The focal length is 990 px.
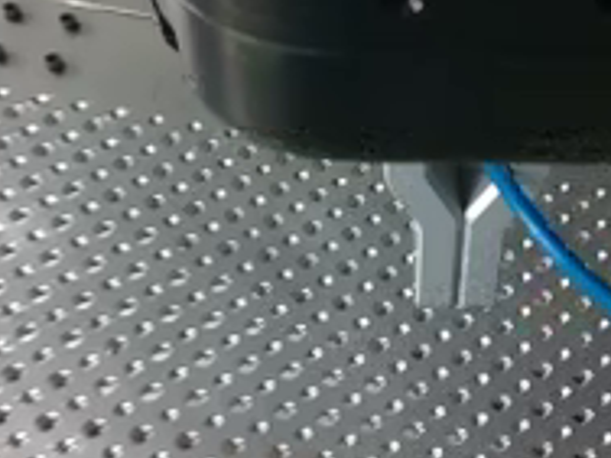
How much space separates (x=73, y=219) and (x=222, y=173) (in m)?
0.077

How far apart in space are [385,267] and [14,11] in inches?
9.81

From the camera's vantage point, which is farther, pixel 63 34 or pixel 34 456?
pixel 63 34

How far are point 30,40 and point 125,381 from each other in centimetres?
20.7

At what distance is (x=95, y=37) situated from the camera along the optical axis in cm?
55.3

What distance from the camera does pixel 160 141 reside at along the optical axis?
520mm

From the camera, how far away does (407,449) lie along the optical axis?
441 millimetres

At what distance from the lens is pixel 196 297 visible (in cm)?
47.6

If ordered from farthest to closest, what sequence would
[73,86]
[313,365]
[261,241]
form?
[73,86], [261,241], [313,365]

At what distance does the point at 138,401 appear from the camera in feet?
1.464

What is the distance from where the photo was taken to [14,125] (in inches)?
20.42

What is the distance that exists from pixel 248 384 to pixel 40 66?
21.3 centimetres

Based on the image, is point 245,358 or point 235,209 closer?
point 245,358

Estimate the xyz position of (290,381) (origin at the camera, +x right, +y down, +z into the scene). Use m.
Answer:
(-0.007, 0.070, 0.456)

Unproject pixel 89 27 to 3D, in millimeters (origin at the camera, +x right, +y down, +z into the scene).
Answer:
(-118, -111, 556)

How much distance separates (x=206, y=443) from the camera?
1.437 ft

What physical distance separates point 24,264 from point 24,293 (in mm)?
16

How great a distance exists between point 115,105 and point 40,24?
6.9 centimetres

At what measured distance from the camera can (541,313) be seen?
48.1cm

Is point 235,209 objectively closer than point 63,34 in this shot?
Yes

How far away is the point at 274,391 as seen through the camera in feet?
1.485

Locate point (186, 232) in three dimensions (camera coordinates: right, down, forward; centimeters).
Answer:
(-5.8, 0.2, 49.3)

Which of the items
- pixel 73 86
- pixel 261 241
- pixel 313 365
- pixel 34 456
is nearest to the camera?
pixel 34 456
